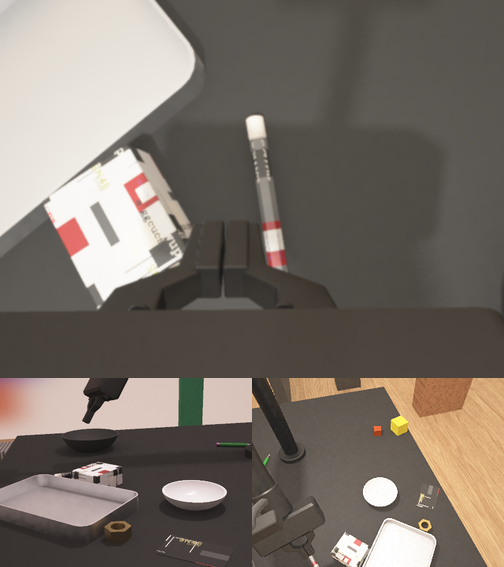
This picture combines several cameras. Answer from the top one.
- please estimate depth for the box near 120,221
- 24.4 centimetres
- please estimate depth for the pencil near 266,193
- 25.9 centimetres
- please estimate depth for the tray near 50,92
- 29.6 centimetres
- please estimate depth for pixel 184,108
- 28.3 centimetres
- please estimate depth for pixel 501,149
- 25.0 centimetres
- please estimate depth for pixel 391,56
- 26.5 centimetres
